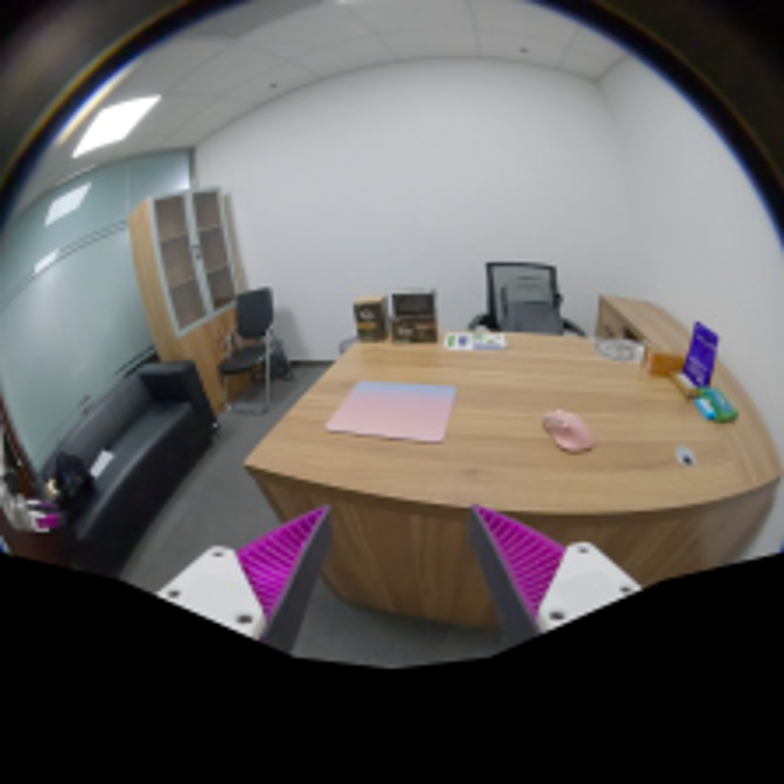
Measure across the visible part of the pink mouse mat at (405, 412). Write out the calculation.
Real size ≈ 25.2 cm
Endpoints: (342, 408), (450, 415)
Size in the image = √((450 − 342)² + (415 − 408)²) = 108 px
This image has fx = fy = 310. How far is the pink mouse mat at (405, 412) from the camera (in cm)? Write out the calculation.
Depth = focal length × real size ÷ size in the image = 310 × 25.2 ÷ 108 = 72.3 cm
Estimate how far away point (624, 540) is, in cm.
39.0
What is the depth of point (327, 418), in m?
0.70
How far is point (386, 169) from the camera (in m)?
1.71
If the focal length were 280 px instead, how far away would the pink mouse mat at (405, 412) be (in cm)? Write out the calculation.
Depth = focal length × real size ÷ size in the image = 280 × 25.2 ÷ 108 = 65.3 cm
